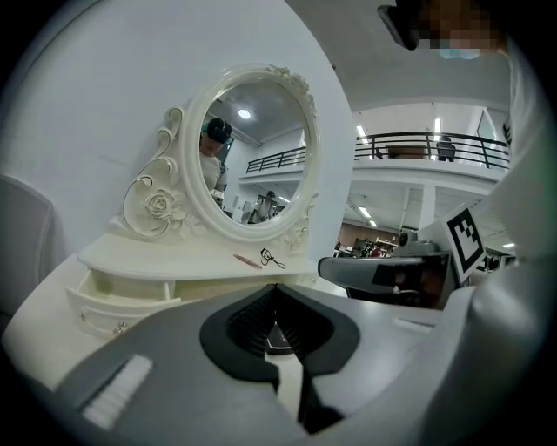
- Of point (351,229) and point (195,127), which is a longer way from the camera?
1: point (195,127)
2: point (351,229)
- 2
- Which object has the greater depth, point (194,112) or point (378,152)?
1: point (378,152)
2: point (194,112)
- 1
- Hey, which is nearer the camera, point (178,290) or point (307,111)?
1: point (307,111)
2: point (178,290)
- 2
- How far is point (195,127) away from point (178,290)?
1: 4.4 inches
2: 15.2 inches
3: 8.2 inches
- 2
